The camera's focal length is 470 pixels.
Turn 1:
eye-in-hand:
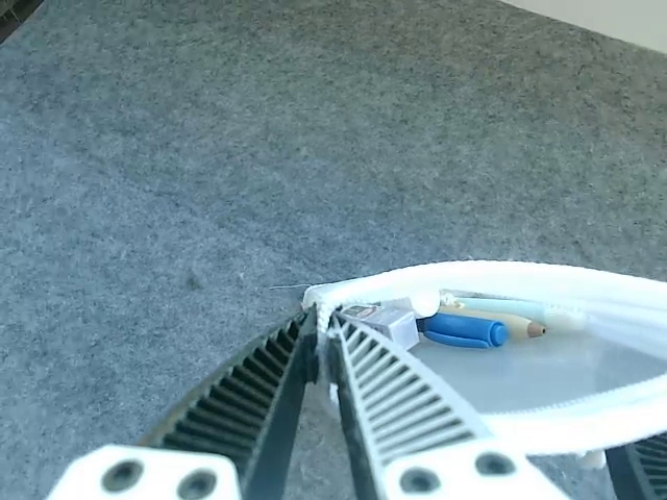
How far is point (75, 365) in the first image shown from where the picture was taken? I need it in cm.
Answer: 29.1
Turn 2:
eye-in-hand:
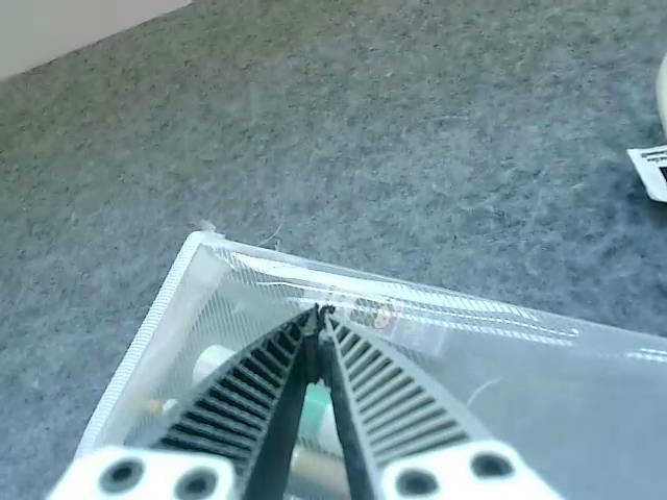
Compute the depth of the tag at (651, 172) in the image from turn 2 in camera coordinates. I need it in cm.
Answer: 21.2
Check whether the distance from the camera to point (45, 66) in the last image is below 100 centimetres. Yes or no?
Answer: yes
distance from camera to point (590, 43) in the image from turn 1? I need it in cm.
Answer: 37.1
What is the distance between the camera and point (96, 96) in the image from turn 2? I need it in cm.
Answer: 44.1
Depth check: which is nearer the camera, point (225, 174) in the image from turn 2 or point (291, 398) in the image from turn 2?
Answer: point (291, 398) in the image from turn 2
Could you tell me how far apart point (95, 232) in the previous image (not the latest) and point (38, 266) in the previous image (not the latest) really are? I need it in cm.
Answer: 4.1
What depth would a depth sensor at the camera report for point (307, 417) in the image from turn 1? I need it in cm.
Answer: 28.0
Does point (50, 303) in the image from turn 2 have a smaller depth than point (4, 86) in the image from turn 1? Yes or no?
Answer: yes
